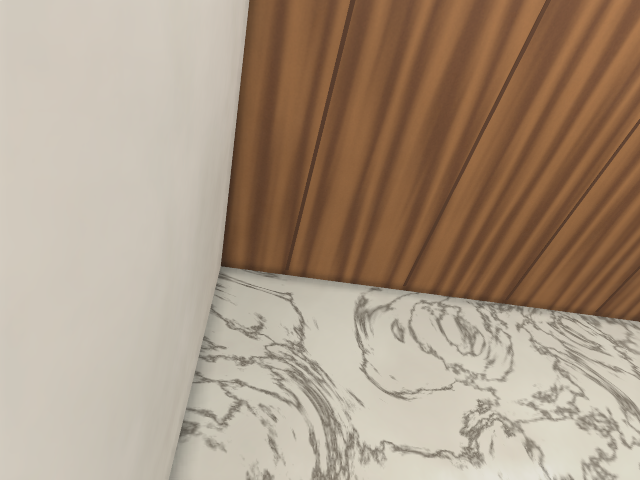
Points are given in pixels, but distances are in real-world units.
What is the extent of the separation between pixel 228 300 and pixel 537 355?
3.118 feet

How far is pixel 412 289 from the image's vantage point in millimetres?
1172

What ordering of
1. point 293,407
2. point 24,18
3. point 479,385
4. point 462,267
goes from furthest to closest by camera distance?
point 462,267 → point 479,385 → point 293,407 → point 24,18

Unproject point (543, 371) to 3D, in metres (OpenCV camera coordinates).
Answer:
(0.658, 0.387, 1.015)

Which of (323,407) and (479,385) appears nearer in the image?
(323,407)

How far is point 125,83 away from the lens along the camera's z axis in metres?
0.17

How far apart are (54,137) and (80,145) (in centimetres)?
1.8

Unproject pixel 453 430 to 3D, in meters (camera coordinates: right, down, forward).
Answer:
(0.305, 0.435, 0.788)

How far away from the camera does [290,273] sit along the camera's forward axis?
1.09m

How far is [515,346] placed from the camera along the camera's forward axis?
42.35 inches

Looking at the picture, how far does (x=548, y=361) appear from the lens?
1.06 m

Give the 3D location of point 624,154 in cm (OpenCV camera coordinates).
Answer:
(83.1, -23.3, 94.2)

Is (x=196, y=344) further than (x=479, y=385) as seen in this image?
No

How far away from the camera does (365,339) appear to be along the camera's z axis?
3.115 ft

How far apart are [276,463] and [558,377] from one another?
2.825 feet

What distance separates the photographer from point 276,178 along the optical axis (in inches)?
35.42

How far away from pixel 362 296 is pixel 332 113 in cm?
56.3

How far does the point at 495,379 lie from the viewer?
94.5cm

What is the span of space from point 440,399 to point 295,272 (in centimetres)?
53.0

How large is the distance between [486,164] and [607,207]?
0.45m

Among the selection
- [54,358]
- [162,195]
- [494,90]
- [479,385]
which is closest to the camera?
[54,358]

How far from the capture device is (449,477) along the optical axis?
2.296ft

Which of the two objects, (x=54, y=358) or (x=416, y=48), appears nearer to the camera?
(x=54, y=358)
